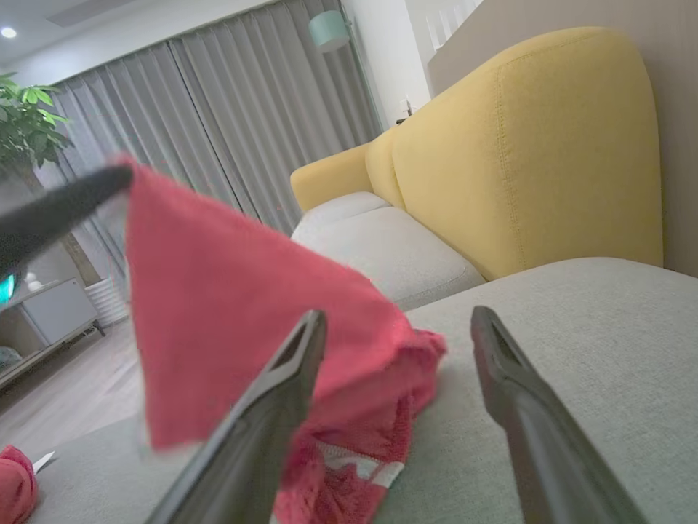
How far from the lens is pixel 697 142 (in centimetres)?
51.1

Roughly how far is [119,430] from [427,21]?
1903 mm

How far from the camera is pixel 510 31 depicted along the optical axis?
0.964 m

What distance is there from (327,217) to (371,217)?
2.029ft

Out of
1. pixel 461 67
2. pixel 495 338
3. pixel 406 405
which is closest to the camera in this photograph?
pixel 495 338

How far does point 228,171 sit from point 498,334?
3849 millimetres

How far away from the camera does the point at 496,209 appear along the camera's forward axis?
624mm

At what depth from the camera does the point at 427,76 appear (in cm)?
175.5

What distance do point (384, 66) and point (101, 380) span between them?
2511 mm

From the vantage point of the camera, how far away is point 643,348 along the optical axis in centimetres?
26.3

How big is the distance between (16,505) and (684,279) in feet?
2.374

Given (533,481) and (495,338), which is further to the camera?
(495,338)

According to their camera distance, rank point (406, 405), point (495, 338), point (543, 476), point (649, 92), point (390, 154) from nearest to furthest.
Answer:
point (543, 476) < point (495, 338) < point (406, 405) < point (649, 92) < point (390, 154)

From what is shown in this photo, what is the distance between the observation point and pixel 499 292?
44.9cm

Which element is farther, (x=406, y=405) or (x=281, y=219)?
(x=281, y=219)

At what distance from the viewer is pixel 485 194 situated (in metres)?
0.641

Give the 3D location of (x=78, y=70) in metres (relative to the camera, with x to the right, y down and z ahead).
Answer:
(-2.308, -1.636, 3.388)

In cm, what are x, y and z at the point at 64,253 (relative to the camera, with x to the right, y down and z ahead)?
(-228.7, -6.0, 313.7)

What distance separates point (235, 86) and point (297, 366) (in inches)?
153.50

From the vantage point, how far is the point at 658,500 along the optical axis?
0.159 meters

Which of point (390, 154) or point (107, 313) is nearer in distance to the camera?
point (390, 154)

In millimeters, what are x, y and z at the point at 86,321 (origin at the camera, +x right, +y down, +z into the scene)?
(-1873, 432, 2743)

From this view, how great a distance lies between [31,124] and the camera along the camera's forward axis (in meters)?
2.838
